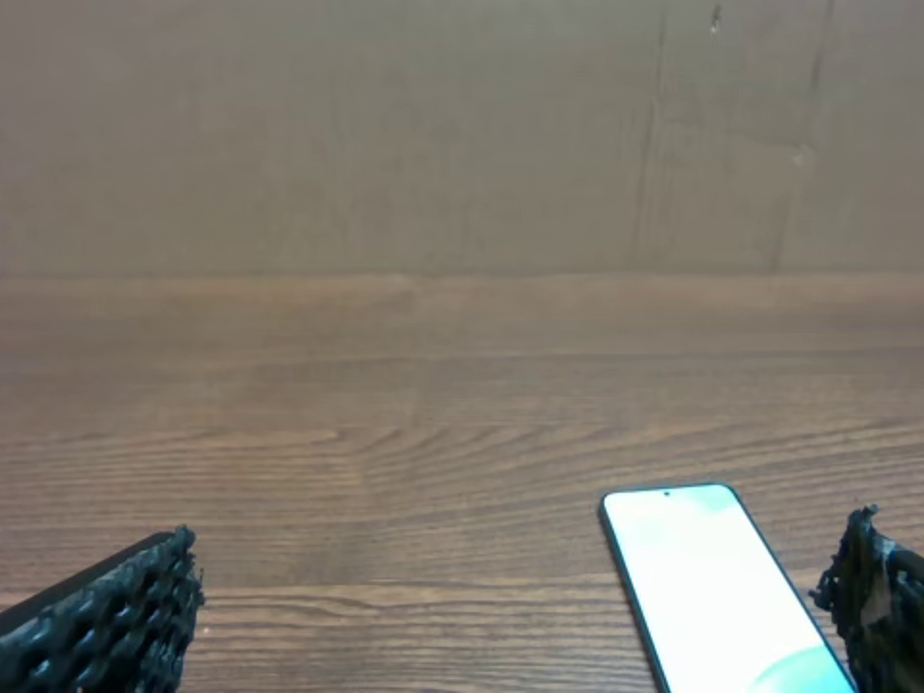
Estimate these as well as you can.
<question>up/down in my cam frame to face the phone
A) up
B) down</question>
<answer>B)</answer>
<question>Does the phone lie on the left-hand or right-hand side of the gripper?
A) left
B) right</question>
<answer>B)</answer>
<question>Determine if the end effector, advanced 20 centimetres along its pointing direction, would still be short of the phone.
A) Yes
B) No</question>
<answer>B)</answer>
